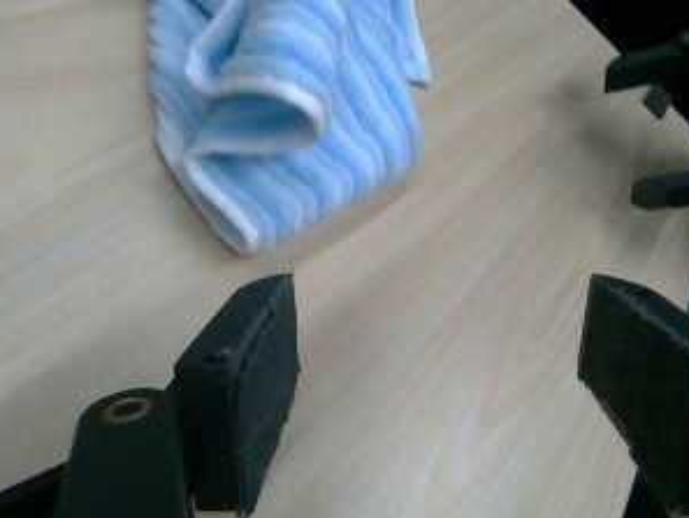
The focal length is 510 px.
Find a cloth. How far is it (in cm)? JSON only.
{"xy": [284, 110], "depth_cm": 15.1}
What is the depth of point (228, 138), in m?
0.154
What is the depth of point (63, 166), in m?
0.158
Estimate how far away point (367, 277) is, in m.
0.194
